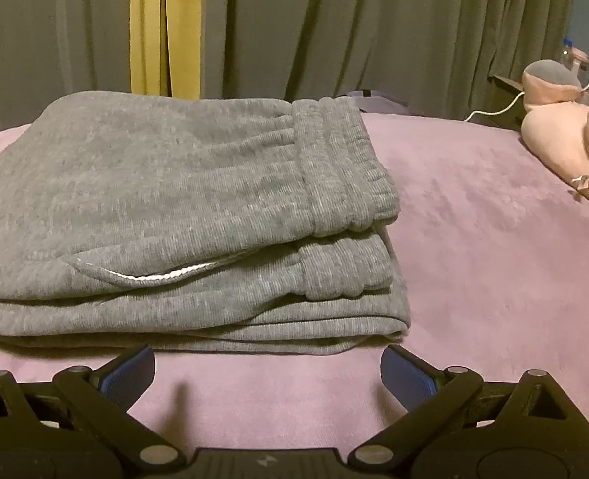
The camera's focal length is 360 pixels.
**For this image, determine the depth of the spot at 466,459. I need it in meters.**
0.050 metres

**Is it more than 0.09 metres from the camera to the spot at 525,337?**
Yes

**What distance is the spot at 45,30 from the camera at, in meters?**
0.755 metres

**Say how far the spot at 466,459 is from the spot at 406,68. I need it in meters.**
1.178 metres

